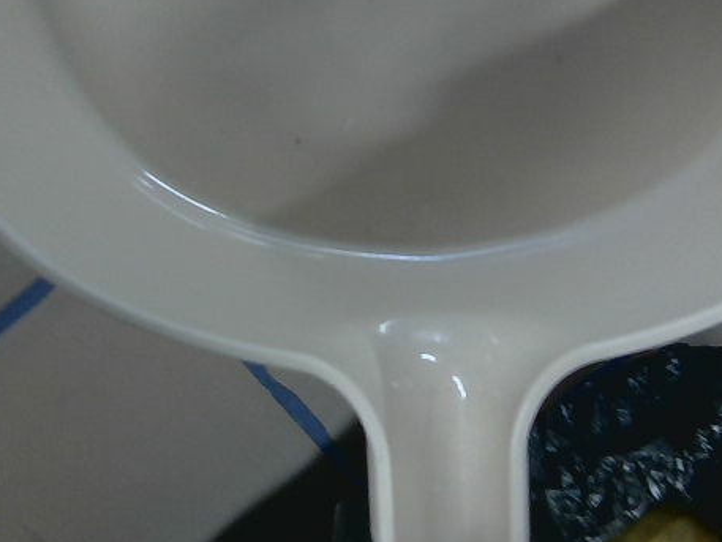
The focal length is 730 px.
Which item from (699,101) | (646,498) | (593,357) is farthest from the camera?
(646,498)

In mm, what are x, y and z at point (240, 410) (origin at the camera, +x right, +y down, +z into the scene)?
(-65, 75, 400)

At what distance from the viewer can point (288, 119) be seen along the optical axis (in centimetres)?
18.5

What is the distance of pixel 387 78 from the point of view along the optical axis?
0.600ft

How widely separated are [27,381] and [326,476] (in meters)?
0.165

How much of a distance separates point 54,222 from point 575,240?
11.7cm

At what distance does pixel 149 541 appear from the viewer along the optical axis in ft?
1.324

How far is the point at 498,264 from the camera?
178mm

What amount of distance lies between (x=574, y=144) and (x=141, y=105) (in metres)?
0.107

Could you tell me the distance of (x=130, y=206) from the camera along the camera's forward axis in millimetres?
169

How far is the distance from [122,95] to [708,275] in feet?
0.453

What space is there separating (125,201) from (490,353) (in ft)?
0.291

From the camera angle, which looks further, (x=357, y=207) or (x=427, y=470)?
(x=357, y=207)

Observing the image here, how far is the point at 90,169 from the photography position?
16.8 cm

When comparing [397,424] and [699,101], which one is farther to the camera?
[699,101]

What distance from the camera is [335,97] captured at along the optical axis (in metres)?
0.184

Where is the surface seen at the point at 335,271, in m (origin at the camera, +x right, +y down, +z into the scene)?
(-0.006, 0.000, 0.177)

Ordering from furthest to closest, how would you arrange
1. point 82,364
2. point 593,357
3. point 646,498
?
point 82,364 > point 646,498 > point 593,357

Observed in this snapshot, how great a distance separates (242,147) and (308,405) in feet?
0.796

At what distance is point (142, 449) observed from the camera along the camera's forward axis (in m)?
0.397

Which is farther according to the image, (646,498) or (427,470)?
(646,498)

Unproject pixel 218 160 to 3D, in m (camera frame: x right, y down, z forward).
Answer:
(-0.035, -0.027, 0.185)

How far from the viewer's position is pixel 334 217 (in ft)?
0.612
